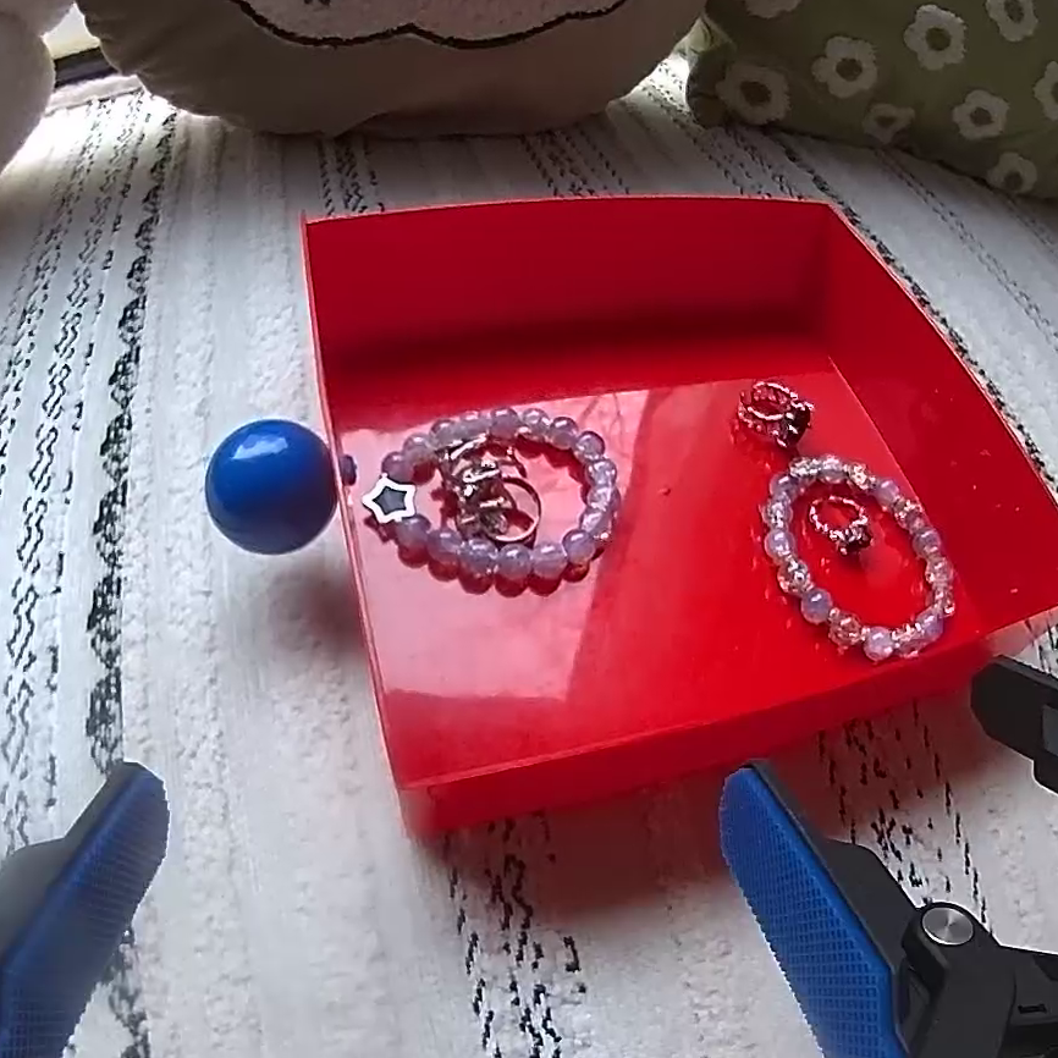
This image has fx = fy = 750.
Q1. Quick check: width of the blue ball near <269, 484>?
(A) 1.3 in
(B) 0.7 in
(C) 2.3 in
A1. A

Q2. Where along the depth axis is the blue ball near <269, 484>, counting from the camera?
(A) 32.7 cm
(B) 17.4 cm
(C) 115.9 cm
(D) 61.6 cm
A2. B

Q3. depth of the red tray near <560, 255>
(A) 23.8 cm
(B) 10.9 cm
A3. A

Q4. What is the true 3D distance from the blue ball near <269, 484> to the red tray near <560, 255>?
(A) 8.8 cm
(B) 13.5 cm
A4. B

